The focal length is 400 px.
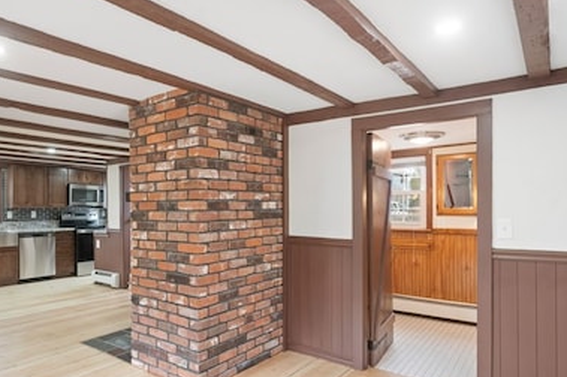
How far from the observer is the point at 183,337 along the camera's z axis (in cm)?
280

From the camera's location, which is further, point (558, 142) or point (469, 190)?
point (469, 190)

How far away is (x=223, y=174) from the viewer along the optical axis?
9.97 feet

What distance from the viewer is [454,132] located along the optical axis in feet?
15.7

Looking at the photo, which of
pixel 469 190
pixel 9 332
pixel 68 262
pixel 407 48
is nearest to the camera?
pixel 407 48

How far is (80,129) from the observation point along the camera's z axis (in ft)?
13.4

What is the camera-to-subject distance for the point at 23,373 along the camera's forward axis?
9.21ft

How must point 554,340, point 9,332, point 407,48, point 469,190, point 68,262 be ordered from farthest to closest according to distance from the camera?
1. point 68,262
2. point 469,190
3. point 9,332
4. point 554,340
5. point 407,48

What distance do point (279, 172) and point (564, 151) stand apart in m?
1.96

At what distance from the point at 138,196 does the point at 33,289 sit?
422 cm

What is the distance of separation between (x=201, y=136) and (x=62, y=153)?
398 centimetres

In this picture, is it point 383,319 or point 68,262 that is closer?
point 383,319

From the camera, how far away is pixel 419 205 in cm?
553

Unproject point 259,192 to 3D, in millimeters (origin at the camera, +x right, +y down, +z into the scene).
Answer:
(-235, 39, 3464)

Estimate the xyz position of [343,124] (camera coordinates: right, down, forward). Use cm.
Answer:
(46, -52, 355)

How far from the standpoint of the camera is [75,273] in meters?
7.13

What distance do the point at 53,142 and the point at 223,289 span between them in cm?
333

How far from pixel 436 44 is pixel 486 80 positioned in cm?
86

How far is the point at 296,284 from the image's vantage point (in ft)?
12.1

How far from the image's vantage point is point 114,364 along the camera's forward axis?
310 centimetres

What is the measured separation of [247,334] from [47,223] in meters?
6.01

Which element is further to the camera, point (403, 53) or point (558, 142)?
point (558, 142)

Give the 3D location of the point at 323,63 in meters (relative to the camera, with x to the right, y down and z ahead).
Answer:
(0.21, -0.73, 2.50)
